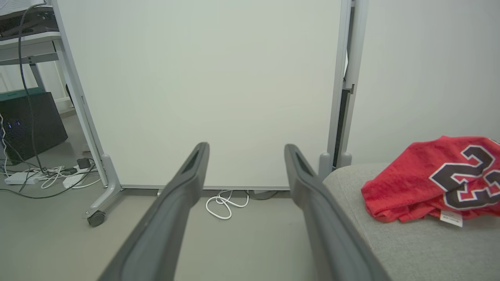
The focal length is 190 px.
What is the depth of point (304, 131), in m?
0.72
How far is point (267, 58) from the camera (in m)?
0.63
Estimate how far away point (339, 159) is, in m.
0.75
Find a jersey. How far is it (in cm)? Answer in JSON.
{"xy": [441, 176], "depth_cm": 25.3}
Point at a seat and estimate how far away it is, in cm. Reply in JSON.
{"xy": [426, 250], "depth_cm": 23.4}
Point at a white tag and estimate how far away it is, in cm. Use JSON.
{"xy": [450, 217], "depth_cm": 25.3}
